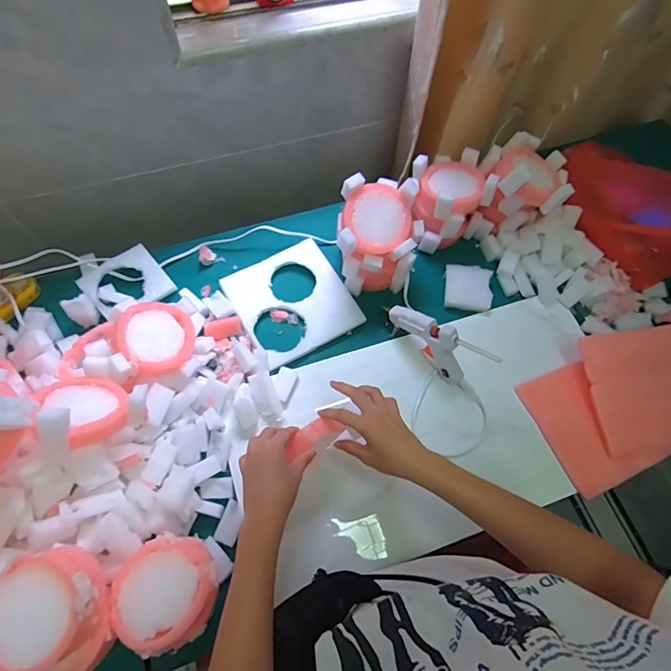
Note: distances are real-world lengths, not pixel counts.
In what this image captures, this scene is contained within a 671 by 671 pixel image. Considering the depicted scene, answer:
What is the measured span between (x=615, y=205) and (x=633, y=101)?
11.74 inches

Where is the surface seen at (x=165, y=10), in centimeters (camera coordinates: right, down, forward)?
(-22.0, -42.0, 56.3)

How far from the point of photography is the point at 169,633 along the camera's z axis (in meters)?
0.448

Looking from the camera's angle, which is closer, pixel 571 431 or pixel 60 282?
pixel 571 431

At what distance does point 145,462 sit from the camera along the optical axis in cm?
54.9

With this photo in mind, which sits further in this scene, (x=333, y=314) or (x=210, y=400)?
(x=333, y=314)

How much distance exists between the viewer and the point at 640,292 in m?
0.742

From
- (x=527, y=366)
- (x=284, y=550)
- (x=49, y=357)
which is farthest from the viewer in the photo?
(x=527, y=366)

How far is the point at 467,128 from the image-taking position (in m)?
0.728

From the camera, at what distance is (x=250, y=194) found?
37.14 inches

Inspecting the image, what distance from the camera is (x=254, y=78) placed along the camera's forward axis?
686 mm

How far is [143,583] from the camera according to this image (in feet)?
1.507

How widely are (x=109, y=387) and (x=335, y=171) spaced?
25.31 inches

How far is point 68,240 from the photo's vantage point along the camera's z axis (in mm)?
843

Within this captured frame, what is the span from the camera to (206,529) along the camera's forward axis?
0.571 metres

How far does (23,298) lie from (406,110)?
0.718m

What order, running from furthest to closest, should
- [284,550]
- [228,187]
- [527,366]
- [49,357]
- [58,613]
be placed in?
1. [228,187]
2. [527,366]
3. [49,357]
4. [284,550]
5. [58,613]

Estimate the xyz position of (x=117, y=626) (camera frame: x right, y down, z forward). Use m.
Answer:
(-0.220, 0.294, 0.440)

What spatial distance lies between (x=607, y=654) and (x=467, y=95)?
713 millimetres

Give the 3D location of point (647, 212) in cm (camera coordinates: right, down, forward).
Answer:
(50.9, -20.0, 71.1)

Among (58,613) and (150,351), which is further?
(150,351)

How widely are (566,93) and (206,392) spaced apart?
0.817 meters

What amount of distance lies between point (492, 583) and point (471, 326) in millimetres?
447
